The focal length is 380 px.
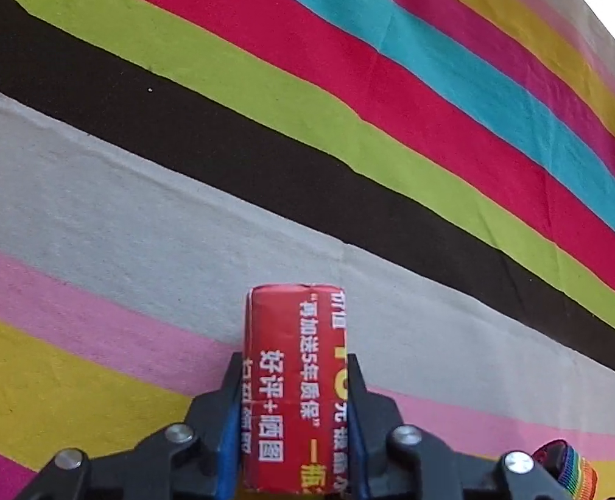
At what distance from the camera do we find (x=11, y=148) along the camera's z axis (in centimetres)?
11.1

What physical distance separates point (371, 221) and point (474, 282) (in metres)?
0.072

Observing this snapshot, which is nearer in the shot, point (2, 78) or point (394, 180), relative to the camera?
point (2, 78)

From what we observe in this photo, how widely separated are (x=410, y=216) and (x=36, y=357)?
7.16 inches

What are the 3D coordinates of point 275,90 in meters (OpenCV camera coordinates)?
(-0.016, -0.083, 0.182)

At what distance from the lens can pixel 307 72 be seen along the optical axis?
0.643 feet

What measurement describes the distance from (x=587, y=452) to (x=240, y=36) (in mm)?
356

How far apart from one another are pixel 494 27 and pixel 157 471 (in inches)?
14.38

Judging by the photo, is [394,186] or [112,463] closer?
[112,463]

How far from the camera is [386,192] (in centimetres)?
19.4

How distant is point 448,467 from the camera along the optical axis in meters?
0.065

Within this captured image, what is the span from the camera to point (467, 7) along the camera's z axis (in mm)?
249

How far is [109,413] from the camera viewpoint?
101 mm

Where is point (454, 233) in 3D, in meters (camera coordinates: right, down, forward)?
(0.084, -0.010, 0.205)

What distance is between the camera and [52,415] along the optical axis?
0.092m

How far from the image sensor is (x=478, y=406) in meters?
0.161

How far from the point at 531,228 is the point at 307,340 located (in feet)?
0.761

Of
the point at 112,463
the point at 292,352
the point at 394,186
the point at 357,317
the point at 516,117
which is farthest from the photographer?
the point at 516,117

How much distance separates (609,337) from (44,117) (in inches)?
16.98

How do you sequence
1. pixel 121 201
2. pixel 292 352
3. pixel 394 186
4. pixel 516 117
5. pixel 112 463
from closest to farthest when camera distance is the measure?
pixel 112 463
pixel 292 352
pixel 121 201
pixel 394 186
pixel 516 117

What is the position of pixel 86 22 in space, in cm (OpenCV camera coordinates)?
(-10.5, -11.2, 13.4)

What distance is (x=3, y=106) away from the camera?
0.110 meters

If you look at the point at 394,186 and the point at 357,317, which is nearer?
the point at 357,317
